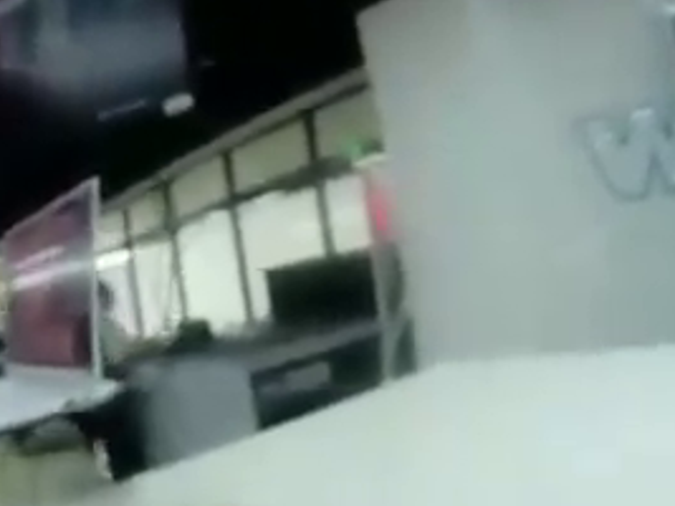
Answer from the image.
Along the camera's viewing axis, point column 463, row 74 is 9.1 ft out.
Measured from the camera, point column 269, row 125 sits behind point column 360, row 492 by 12.5 ft.
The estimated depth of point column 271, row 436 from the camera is 2.6 ft.
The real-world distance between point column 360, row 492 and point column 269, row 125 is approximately 13.3 ft.
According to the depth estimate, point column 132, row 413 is 8.5 ft from the camera.
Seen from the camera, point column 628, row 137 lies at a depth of 7.8 ft.
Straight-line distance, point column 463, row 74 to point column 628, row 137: 3.1 ft.
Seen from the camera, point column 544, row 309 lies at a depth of 8.6 ft.
